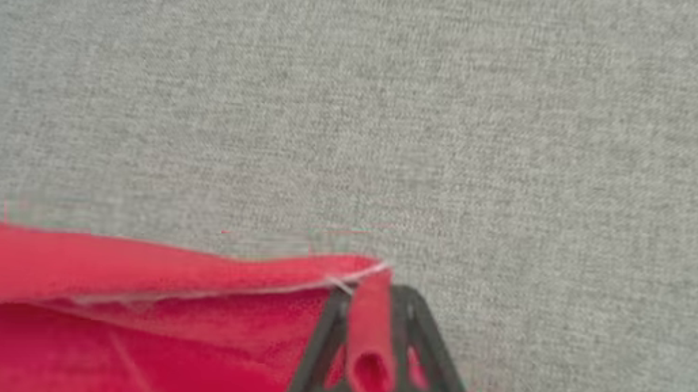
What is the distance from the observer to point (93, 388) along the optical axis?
161mm

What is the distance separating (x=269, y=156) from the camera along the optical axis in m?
0.181

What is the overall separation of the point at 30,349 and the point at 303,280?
0.245 ft

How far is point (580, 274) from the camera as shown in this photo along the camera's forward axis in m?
0.156

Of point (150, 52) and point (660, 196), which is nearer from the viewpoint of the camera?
point (660, 196)

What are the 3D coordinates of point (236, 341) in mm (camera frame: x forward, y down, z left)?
(158, 35, 27)

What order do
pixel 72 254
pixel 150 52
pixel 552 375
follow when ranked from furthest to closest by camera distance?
pixel 150 52, pixel 72 254, pixel 552 375

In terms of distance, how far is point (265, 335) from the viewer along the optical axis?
6.15 inches

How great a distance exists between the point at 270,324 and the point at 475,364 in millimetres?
49

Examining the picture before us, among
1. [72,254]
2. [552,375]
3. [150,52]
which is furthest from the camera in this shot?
[150,52]

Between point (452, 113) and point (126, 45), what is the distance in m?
0.101

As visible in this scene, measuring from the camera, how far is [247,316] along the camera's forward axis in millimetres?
159

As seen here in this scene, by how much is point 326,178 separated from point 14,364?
93 mm

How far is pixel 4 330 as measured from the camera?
0.171 metres

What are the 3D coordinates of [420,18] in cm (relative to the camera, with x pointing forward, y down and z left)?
(19.2, -5.0, -2.0)

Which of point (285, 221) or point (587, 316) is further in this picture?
point (285, 221)

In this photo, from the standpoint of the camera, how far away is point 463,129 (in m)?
0.175

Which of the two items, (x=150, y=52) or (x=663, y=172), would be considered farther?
(x=150, y=52)

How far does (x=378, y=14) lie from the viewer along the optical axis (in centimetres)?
19.5

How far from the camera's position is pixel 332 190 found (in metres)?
0.174

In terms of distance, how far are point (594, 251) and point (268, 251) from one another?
0.080 meters

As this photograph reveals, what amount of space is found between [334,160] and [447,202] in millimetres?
32

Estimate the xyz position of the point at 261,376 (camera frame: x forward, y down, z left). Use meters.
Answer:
(0.152, 0.042, 0.020)
